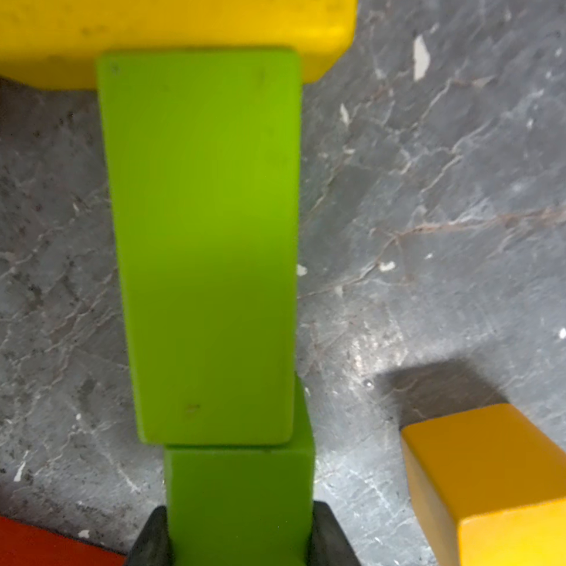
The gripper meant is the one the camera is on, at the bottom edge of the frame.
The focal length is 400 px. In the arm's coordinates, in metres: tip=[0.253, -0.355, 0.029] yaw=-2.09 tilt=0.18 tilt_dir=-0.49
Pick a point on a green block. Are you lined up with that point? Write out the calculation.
Green block: at (243, 557)
Spot straight below the gripper: (241, 536)
Error right in the picture ≈ 0.000 m
Error up in the picture ≈ 0.007 m (measured parallel to the ground, though from here the point appears below the landing spot)
Picture right, in the arm's axes = (cos(yaw), sin(yaw)) = (cos(-2.09), sin(-2.09)) = (-0.496, -0.868)
Picture up, in the arm's axes = (-sin(yaw), cos(yaw)) = (0.868, -0.496)
Move = error right × picture right + error up × picture up = 0.000 × (-0.496, -0.868) + 0.007 × (0.868, -0.496) = (0.006, -0.003) m
Target = tip + move = (0.253, -0.355) + (0.006, -0.003) = (0.259, -0.358) m
Length of the move = √(0.006² + (-0.003)²) = 0.007 m
Lined up (within 0.02 m)? 0.007 < 0.02, so yes
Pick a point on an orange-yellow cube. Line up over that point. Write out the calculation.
Orange-yellow cube: at (509, 506)
Spot straight below the gripper: (241, 536)
Error right in the picture ≈ 0.052 m
Error up in the picture ≈ 0.019 m
Picture right, in the arm's axes = (cos(yaw), sin(yaw)) = (cos(-2.09), sin(-2.09)) = (-0.496, -0.868)
Picture up, in the arm's axes = (-sin(yaw), cos(yaw)) = (0.868, -0.496)
Move = error right × picture right + error up × picture up = 0.052 × (-0.496, -0.868) + 0.019 × (0.868, -0.496) = (-0.009, -0.055) m
Target = tip + move = (0.253, -0.355) + (-0.009, -0.055) = (0.244, -0.410) m
Length of the move = √((-0.009)² + (-0.055)²) = 0.056 m
Lined up before the move (within 0.02 m)? 0.056 ≥ 0.02, so no
